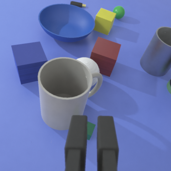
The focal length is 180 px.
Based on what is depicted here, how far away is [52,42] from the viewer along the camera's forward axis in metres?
0.482

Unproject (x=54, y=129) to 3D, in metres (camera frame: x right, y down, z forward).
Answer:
(-0.058, 0.082, 0.342)

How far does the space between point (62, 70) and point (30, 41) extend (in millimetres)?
195

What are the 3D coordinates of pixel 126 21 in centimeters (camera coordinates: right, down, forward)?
(13.9, -21.2, 59.7)

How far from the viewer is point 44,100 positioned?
0.924 ft

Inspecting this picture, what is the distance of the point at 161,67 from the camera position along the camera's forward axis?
1.436 ft

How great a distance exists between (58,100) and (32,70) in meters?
0.139

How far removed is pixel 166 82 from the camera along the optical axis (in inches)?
18.06

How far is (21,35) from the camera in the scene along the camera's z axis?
47.8 cm

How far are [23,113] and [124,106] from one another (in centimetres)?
20.9

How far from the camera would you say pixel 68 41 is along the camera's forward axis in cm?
46.2

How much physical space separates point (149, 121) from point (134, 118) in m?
0.033

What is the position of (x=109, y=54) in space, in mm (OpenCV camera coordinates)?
(53, -70, 402)

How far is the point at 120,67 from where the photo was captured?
0.465m

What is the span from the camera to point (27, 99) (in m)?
0.371

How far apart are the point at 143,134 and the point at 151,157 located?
44mm

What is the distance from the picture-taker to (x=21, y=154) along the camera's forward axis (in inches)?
12.12
